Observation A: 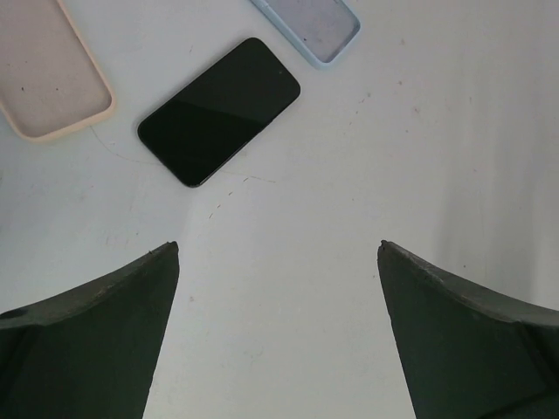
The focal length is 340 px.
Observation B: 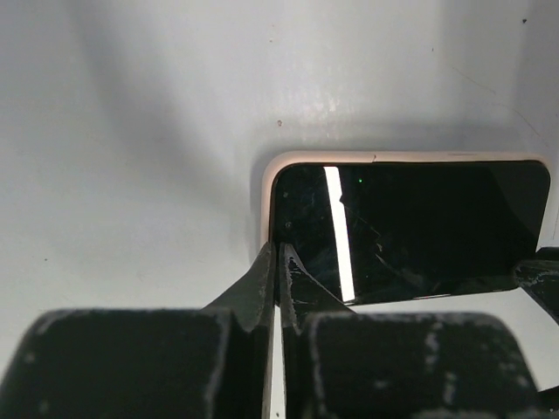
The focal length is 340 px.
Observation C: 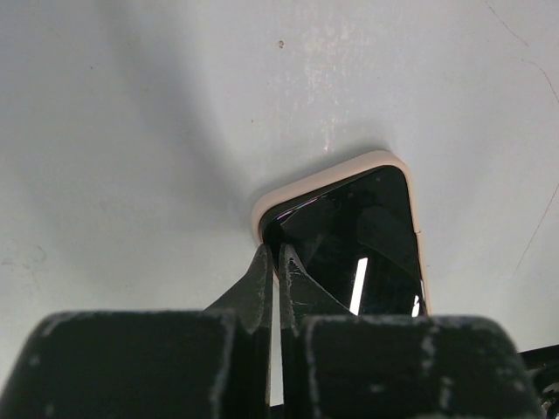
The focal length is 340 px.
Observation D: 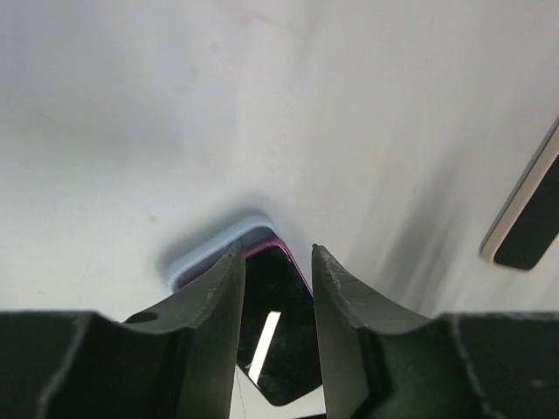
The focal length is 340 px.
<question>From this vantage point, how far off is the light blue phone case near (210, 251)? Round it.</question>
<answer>about 21 cm</answer>
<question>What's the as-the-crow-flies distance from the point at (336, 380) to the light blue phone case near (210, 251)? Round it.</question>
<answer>about 14 cm</answer>
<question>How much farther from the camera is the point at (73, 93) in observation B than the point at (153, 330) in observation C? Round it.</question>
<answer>10 cm</answer>
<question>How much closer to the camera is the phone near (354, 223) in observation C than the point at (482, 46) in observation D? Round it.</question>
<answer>5 cm</answer>
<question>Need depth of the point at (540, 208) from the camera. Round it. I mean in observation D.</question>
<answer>about 29 cm</answer>
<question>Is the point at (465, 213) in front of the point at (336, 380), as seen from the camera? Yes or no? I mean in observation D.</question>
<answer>no</answer>
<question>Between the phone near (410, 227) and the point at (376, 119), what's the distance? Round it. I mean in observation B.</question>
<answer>about 5 cm</answer>
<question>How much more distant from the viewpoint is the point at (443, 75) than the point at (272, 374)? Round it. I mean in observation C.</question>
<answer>about 7 cm</answer>
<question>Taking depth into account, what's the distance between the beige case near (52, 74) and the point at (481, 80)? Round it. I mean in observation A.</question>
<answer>about 46 cm</answer>
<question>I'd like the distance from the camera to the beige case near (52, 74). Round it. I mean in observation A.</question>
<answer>about 26 cm</answer>
